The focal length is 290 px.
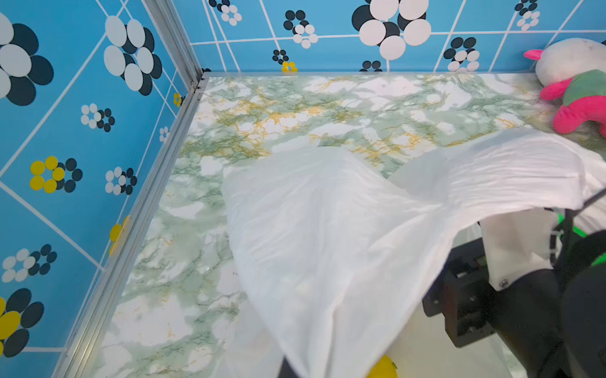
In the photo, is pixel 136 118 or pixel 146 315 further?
pixel 136 118

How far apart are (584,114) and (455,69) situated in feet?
0.81

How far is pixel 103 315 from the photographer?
0.44 m

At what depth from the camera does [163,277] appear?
1.460ft

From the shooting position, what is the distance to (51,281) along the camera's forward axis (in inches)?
16.70

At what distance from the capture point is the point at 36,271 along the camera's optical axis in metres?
0.40

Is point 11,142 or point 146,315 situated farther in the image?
point 146,315

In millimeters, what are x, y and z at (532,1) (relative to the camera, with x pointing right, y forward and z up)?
(424, 482, 322)

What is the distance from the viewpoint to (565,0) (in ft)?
1.55

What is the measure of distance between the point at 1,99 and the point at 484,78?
766mm

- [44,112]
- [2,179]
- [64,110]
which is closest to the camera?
[2,179]

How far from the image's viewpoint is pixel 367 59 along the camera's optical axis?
2.025 ft

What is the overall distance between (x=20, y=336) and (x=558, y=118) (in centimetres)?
84.1

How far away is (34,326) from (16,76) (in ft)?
0.97

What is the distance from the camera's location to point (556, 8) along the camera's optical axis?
0.49m

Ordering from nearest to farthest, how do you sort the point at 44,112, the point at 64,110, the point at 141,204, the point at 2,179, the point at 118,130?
the point at 2,179, the point at 44,112, the point at 64,110, the point at 118,130, the point at 141,204

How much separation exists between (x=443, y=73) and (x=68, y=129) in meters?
0.67

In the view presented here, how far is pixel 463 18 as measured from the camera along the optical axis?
52.2 cm

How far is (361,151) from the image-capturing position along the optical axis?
1.682ft

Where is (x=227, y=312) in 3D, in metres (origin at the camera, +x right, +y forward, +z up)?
(-0.099, 0.414, -0.152)

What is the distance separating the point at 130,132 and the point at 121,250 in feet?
0.64

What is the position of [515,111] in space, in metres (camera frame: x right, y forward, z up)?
(0.401, 0.519, 0.136)
